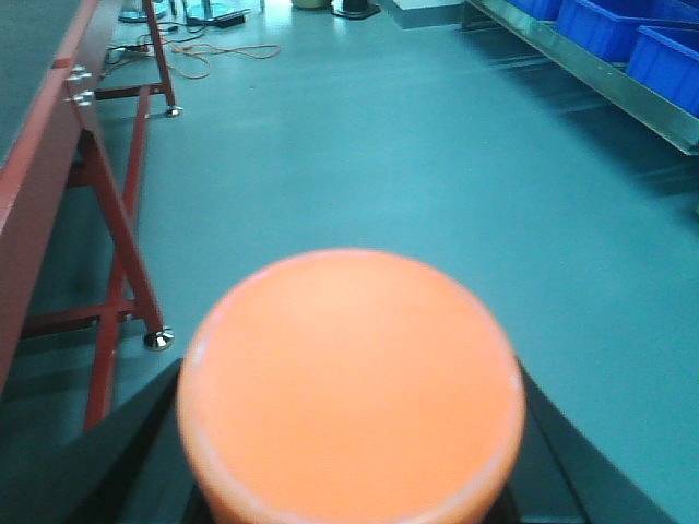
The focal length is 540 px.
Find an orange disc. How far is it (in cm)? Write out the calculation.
Pixel: (350, 382)
Edges: (178, 386), (523, 386)
Span in pixels = 523 - 178 = 345 px
Real span ≈ 5.2 cm
Depth = focal length × real span / span in pixels = 540 × 5.2 / 345 = 8.1 cm
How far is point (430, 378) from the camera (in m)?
0.085
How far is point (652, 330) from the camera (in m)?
1.454
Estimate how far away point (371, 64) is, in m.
2.781
